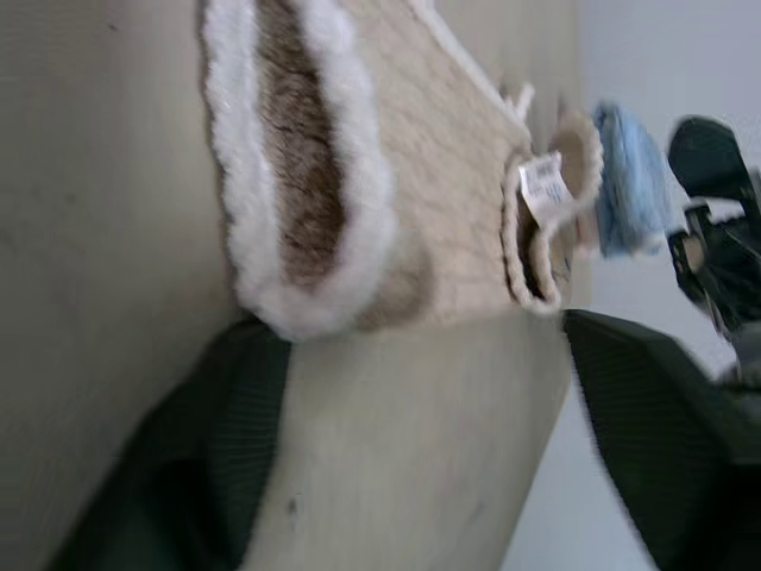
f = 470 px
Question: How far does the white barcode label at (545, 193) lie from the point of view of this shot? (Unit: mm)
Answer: 254mm

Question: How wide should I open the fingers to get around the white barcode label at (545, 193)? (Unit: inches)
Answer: 1.0in

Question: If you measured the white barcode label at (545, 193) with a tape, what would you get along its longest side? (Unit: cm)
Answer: 3.5cm

